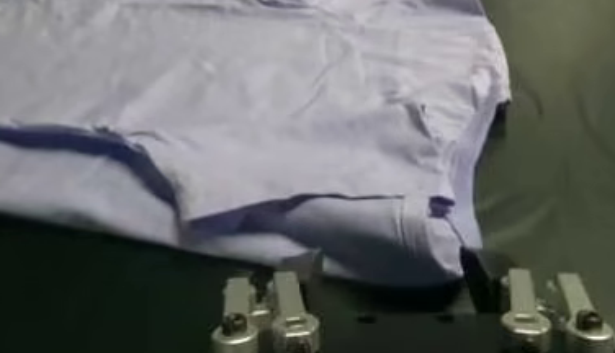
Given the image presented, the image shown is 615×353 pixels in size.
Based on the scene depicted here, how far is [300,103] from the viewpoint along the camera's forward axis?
0.379 meters

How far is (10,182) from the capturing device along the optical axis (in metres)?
0.356

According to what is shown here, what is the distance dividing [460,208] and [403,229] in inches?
1.57

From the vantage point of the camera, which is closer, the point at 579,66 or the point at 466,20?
the point at 579,66

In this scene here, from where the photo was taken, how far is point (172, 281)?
0.293 metres

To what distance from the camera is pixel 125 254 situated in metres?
0.312

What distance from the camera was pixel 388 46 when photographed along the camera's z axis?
0.424m

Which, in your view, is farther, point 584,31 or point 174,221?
point 584,31

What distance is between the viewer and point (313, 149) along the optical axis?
1.079ft

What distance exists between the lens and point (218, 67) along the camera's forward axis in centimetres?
43.6

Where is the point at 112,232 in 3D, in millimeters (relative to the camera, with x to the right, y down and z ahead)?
(-109, 31, 322)

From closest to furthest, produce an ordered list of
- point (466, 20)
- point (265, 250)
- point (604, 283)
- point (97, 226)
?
point (604, 283), point (265, 250), point (97, 226), point (466, 20)

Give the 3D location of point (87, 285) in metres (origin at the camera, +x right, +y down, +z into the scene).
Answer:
(-0.114, 0.056, 0.302)

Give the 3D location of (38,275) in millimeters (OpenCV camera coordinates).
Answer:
(-144, 53, 312)

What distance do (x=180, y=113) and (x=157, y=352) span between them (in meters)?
0.183

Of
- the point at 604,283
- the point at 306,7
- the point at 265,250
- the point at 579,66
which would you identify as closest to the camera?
the point at 604,283

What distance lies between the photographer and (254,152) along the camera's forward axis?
33.3cm

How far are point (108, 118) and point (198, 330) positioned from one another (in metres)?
0.192

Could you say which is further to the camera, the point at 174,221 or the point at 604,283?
the point at 174,221

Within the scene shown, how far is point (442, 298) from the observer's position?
10.47 inches

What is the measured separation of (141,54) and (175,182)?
0.208 m

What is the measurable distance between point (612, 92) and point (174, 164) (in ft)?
0.968

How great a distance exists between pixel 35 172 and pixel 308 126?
17.5 cm
